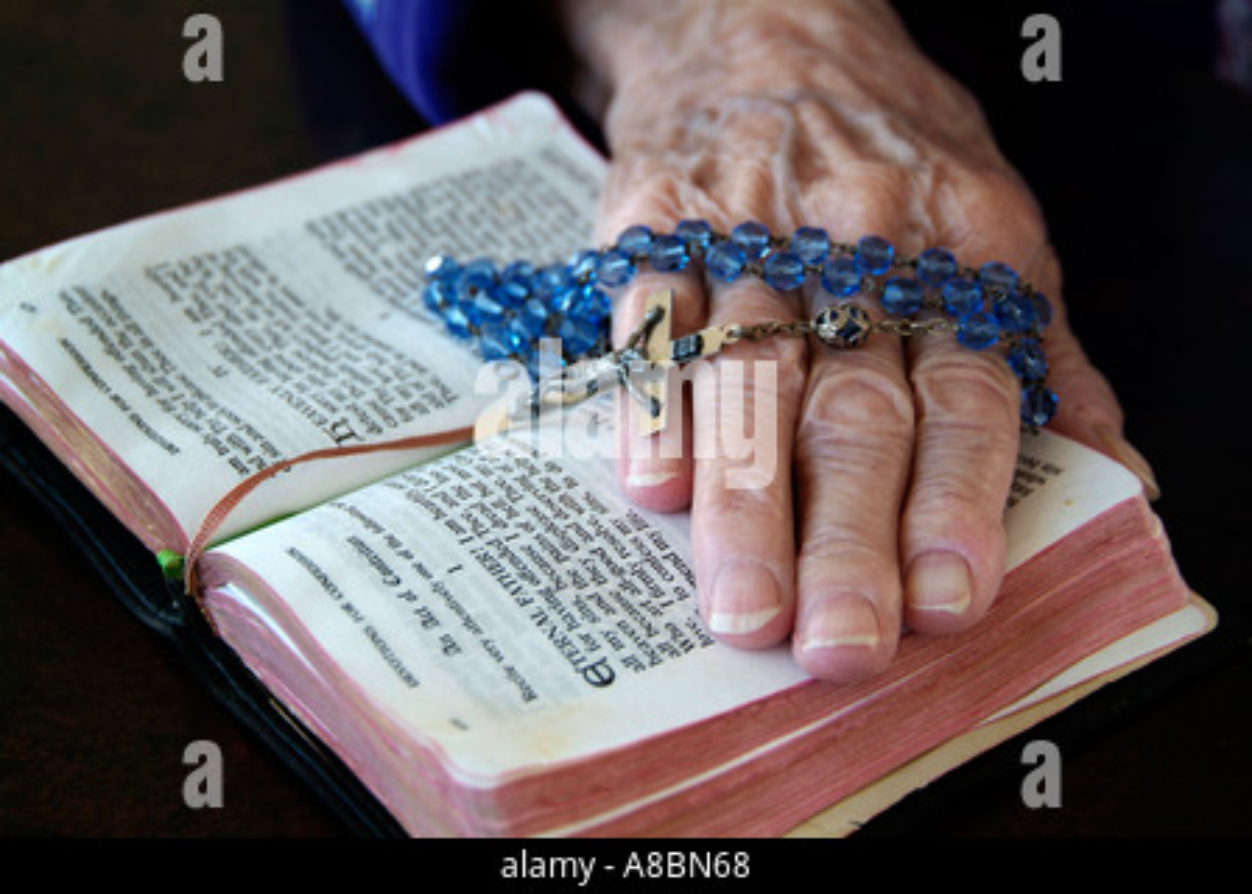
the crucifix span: 4.3 cm
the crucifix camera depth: 31.5 cm
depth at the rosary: 32.7 cm
